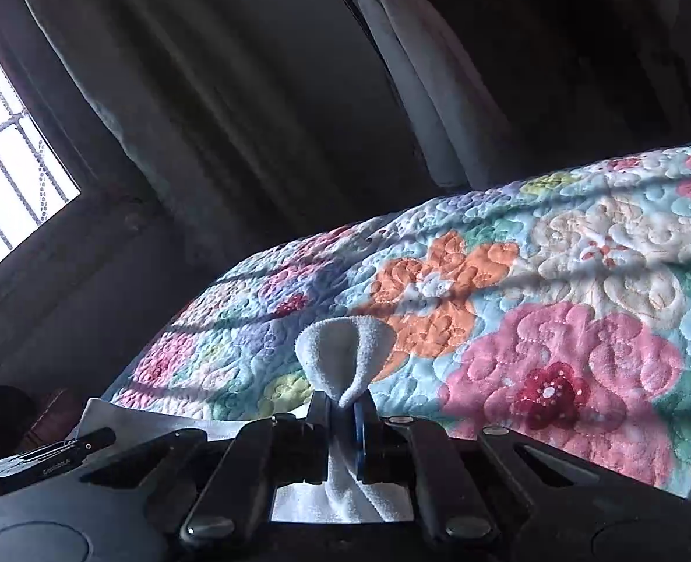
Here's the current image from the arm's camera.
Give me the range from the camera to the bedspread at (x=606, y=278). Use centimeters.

27 cm

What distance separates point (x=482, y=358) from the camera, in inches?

11 in

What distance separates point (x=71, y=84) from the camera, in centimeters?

93 cm

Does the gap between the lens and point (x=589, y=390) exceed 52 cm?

no

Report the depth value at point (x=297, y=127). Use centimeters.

107 cm

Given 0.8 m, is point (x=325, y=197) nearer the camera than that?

no

